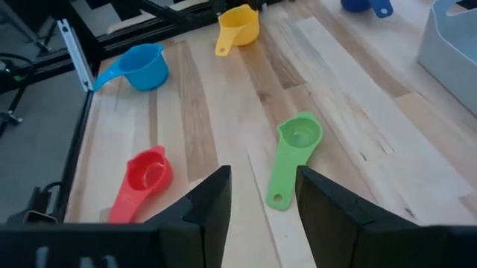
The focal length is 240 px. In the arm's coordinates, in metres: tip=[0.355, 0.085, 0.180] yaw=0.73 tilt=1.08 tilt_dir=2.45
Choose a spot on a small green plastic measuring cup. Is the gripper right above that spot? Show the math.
Small green plastic measuring cup: at (300, 130)
Spot straight below the gripper: (299, 266)
Gap right in the picture ≈ 0.026 m
Gap up in the picture ≈ 0.161 m
Picture right, in the arm's axes = (cos(yaw), sin(yaw)) = (cos(0.73), sin(0.73)) = (0.745, 0.667)
Picture up, in the arm's axes = (-sin(yaw), cos(yaw)) = (-0.667, 0.745)
Move = gap right · picture right + gap up · picture up = 0.026 · (0.745, 0.667) + 0.161 · (-0.667, 0.745) = (-0.088, 0.137) m
Goal = tip + move = (0.355, 0.085) + (-0.088, 0.137) = (0.267, 0.222) m
Length of the move = √((-0.088)² + 0.137²) = 0.163 m
Lined up (within 0.02 m)? 0.163 ≥ 0.02, so no
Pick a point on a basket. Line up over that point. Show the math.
Basket: at (448, 51)
Spot straight below the gripper: (299, 266)
Gap right in the picture ≈ 0.227 m
Gap up in the picture ≈ 0.230 m
Picture right, in the arm's axes = (cos(yaw), sin(yaw)) = (cos(0.73), sin(0.73)) = (0.745, 0.667)
Picture up, in the arm's axes = (-sin(yaw), cos(yaw)) = (-0.667, 0.745)
Move = gap right · picture right + gap up · picture up = 0.227 · (0.745, 0.667) + 0.230 · (-0.667, 0.745) = (0.016, 0.323) m
Goal = tip + move = (0.355, 0.085) + (0.016, 0.323) = (0.371, 0.408) m
Length of the move = √(0.016² + 0.323²) = 0.323 m
Lined up before moving (within 0.02 m)? 0.323 ≥ 0.02, so no
